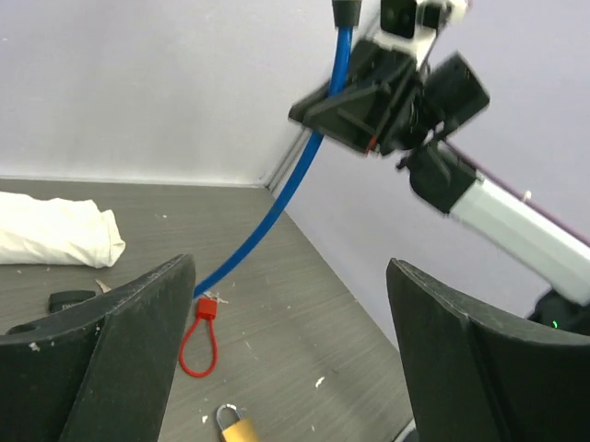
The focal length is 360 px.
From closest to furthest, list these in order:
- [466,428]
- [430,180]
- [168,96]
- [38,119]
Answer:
1. [466,428]
2. [430,180]
3. [38,119]
4. [168,96]

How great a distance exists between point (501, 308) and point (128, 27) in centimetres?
89.7

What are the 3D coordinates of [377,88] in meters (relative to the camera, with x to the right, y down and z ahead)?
(0.073, -0.119, 0.319)

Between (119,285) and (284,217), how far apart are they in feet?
1.739

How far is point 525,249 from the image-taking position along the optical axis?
1.330ft

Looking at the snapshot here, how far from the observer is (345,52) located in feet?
0.978

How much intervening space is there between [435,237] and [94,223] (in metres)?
0.711

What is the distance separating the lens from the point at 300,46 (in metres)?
0.839

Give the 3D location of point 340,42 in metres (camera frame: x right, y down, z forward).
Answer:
(0.037, -0.147, 0.293)

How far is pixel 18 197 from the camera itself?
54.9 cm

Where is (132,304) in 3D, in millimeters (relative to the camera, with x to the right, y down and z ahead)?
(-42, 21, 92)

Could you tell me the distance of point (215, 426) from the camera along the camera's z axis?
501mm

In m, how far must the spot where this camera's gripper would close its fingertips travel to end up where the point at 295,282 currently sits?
0.704

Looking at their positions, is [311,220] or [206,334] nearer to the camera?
[206,334]

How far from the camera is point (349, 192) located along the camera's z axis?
3.252 feet

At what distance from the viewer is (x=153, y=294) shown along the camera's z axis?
10.4cm

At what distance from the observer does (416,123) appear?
0.399 m

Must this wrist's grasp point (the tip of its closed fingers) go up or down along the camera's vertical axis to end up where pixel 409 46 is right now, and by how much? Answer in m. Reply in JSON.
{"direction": "up", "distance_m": 0.185}

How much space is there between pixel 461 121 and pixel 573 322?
0.264m

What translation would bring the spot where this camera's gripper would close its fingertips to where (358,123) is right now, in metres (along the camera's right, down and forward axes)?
(0.060, -0.108, 0.181)

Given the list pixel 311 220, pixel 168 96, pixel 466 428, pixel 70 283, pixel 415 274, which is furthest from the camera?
pixel 311 220

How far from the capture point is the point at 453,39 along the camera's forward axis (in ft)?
2.637

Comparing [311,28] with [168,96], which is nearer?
[168,96]

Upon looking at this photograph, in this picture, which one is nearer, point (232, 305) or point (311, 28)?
point (232, 305)

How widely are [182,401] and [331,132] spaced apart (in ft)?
1.385

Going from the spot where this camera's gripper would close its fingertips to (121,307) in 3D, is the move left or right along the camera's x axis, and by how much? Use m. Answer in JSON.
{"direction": "left", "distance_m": 0.041}

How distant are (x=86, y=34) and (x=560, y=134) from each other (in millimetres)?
859
